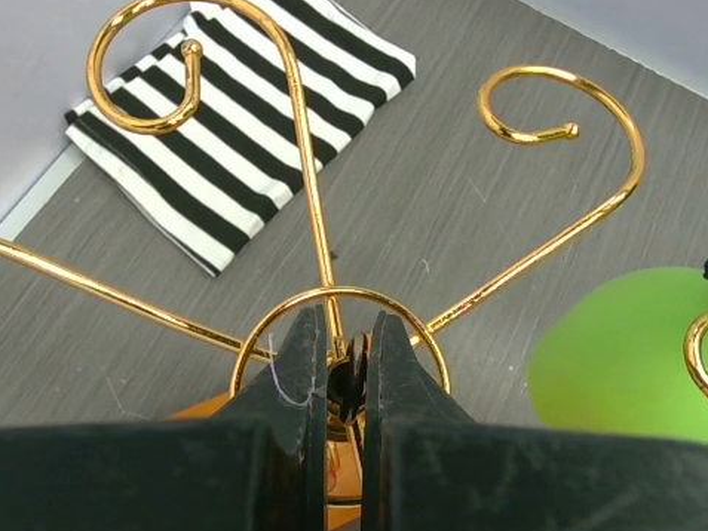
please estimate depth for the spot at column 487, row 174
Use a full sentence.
The spot at column 487, row 174 sits 0.548 meters from the camera.
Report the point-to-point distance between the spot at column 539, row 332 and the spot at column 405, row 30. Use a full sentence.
The estimated distance from the spot at column 405, row 30 to the spot at column 539, row 332 is 0.332 meters.
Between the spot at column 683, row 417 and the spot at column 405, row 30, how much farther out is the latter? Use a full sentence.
Subtracting the depth of the spot at column 683, row 417 from that of the spot at column 405, row 30 gives 0.376 meters.
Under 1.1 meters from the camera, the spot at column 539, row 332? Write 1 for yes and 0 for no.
1
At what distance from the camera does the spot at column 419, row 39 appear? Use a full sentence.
From the lens, the spot at column 419, row 39 is about 0.592 meters away.
